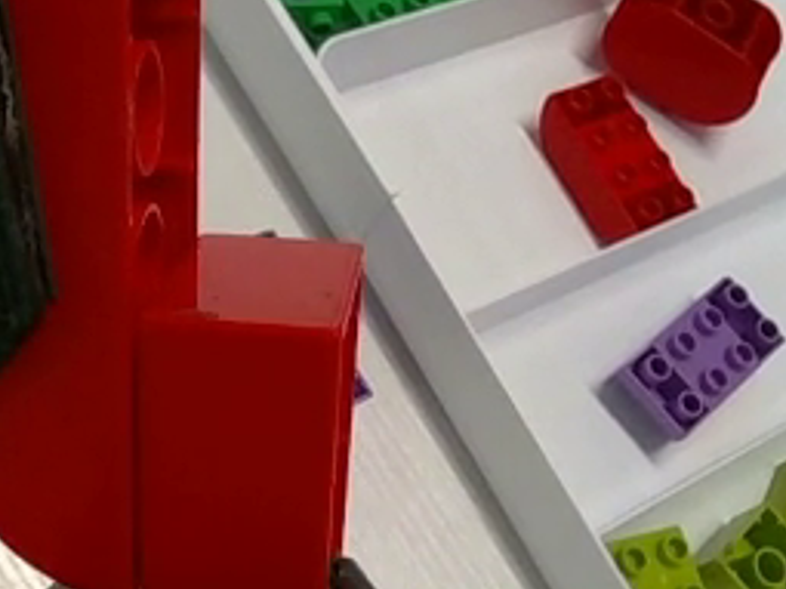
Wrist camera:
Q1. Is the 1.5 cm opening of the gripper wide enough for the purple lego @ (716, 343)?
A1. nope

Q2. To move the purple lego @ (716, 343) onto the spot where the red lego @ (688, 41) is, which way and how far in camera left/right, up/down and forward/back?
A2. left by 0.1 cm, up by 11.4 cm, forward by 2.4 cm

